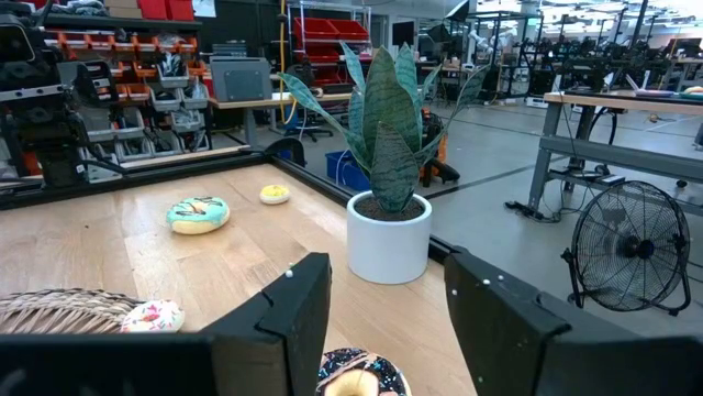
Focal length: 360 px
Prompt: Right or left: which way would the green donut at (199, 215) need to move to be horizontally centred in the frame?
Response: right

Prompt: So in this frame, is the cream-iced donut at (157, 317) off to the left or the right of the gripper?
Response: left

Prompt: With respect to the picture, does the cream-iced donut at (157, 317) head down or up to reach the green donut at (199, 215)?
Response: up

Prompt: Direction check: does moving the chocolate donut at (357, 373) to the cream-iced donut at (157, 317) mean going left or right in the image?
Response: left

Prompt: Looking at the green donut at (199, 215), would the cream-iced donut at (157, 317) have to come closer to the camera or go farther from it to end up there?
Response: farther

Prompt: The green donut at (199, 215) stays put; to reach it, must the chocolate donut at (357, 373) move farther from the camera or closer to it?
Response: farther

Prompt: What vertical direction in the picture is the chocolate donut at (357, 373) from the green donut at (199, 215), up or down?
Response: down

